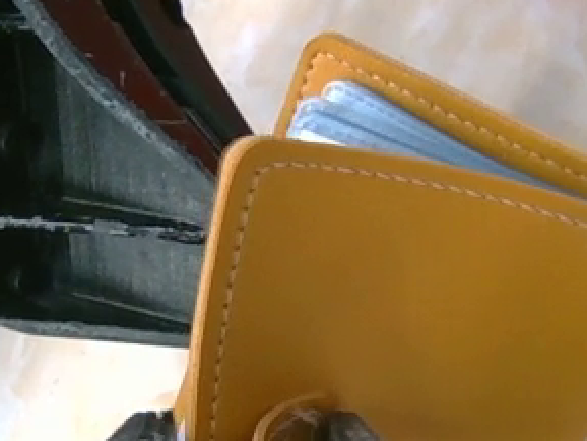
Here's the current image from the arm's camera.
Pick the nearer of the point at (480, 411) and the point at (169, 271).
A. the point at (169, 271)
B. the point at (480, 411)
B
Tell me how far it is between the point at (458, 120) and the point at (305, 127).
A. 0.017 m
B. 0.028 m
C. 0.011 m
B
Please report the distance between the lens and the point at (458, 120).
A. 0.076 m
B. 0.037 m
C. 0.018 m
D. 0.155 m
D
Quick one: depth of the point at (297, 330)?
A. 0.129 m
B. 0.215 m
A
